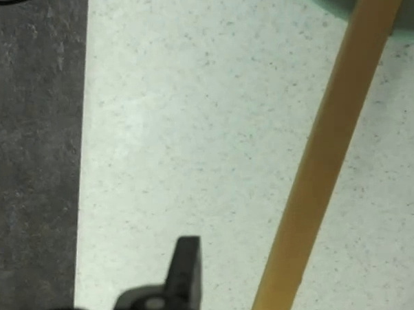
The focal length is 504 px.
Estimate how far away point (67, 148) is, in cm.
140.5
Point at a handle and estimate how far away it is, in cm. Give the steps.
Position in the image: (321, 159)
Endpoints: (311, 129), (350, 143)
Apparent size = sqrt((350 - 311)**2 + (143 - 129)**2) = 41 px
Physical size ~ 1.5 cm
Depth = focal length * physical size / apparent size = 504 * 1.5 / 41 = 18.4 cm
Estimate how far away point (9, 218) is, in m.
1.562
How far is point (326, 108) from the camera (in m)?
0.189
